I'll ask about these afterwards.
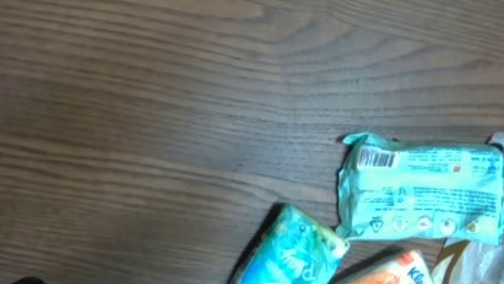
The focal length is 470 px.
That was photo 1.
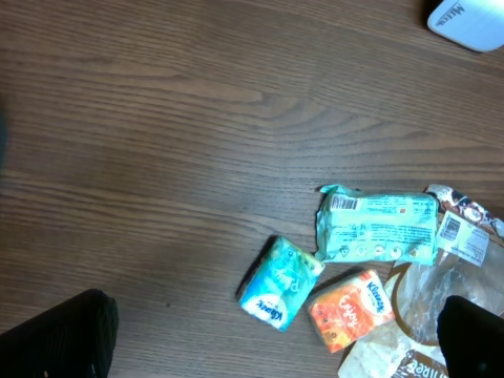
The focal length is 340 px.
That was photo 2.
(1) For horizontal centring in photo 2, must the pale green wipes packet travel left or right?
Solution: Left.
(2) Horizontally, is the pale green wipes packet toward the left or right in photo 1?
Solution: Right.
